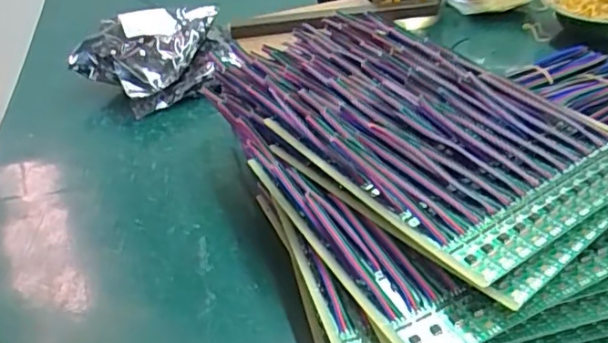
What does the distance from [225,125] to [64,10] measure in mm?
1101

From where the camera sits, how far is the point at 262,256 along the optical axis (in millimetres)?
395

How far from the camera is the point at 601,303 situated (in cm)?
30.7

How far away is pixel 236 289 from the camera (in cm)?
36.9

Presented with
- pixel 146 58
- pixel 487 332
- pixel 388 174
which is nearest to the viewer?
pixel 487 332

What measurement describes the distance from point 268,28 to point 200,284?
345mm

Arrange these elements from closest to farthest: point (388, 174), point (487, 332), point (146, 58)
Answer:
point (487, 332) < point (388, 174) < point (146, 58)

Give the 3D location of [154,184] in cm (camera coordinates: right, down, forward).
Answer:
(-12.2, 1.1, 46.4)

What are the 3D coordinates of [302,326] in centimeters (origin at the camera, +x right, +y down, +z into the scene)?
(-0.1, 9.2, 34.0)

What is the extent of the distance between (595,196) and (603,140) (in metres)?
0.059

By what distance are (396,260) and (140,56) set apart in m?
0.367

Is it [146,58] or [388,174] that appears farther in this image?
[146,58]

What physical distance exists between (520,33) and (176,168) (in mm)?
408

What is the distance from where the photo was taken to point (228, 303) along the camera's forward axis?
36.0 cm

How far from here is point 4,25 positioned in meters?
1.359

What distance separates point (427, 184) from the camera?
330 mm

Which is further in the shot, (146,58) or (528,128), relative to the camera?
(146,58)

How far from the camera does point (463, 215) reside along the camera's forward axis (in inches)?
12.25

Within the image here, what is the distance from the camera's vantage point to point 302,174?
371mm

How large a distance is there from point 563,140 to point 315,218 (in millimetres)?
160

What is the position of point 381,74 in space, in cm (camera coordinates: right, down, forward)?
(5.5, -7.0, 41.5)

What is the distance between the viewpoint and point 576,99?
0.401 m

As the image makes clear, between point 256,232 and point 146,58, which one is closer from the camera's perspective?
point 256,232
